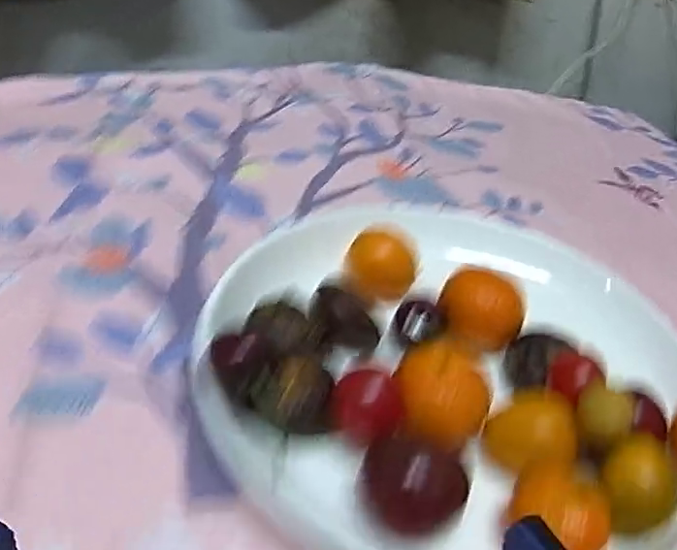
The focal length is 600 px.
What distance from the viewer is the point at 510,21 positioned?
105.9 cm

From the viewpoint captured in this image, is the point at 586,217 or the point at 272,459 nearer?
the point at 272,459

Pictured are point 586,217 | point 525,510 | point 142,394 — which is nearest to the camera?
point 525,510

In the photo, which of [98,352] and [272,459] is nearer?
[272,459]

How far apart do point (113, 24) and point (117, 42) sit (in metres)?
0.033

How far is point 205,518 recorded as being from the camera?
0.210m

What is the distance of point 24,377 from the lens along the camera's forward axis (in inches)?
9.85

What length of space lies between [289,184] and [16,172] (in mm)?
208

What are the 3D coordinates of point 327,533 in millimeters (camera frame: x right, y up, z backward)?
(-2, -81, -176)

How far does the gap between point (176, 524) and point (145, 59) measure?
93.8cm

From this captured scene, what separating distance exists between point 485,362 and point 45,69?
0.956m

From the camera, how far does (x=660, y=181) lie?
56.2 cm

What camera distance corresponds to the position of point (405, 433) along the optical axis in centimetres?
20.3

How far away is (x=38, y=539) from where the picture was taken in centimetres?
18.7

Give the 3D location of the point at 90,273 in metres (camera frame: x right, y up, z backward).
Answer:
(-0.140, 0.004, -0.320)

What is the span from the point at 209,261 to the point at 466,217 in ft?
0.517

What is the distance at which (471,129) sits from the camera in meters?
0.574

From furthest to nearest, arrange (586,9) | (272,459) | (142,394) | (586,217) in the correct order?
1. (586,9)
2. (586,217)
3. (142,394)
4. (272,459)

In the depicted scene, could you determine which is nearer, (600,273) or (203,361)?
(203,361)

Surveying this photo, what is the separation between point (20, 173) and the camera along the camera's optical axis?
402mm

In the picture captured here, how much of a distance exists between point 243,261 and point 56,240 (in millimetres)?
136

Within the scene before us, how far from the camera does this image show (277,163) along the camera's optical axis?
443 mm

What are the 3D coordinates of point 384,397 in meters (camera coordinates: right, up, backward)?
(0.018, -0.045, -0.219)
